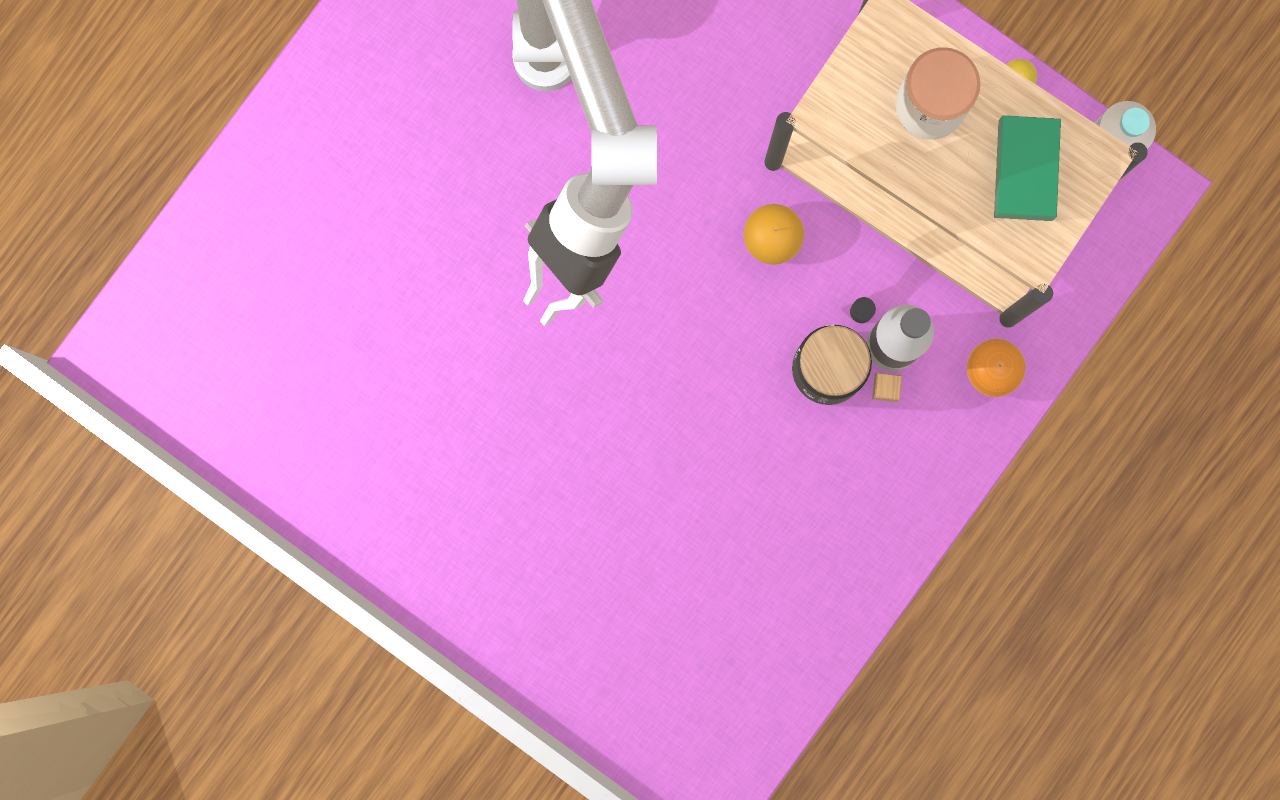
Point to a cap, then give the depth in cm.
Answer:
[862, 310], 263.5 cm

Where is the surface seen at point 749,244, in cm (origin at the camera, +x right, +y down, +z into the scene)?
(12.3, -17.5, 262.5)

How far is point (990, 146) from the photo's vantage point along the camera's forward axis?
8.013ft

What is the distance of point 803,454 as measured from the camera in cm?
265.2

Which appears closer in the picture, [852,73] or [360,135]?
[852,73]

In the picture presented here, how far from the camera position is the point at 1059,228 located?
2436mm

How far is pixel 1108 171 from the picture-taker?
96.08 inches

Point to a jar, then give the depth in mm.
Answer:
(831, 364), 2556 mm

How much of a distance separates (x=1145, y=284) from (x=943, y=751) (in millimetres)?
711

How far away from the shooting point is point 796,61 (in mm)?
2688

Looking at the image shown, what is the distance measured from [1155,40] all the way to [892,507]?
1.014 metres

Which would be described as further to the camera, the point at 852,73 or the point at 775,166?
the point at 775,166

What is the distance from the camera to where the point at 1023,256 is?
2433 millimetres

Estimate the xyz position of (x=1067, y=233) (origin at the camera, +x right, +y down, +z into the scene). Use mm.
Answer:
(445, -173, 2435)

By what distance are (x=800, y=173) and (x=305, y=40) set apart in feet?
1.933

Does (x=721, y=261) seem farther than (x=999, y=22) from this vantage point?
No

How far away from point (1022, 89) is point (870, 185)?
0.265 m

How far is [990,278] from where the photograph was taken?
265.0cm

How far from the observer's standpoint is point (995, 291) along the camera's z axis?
2.649m
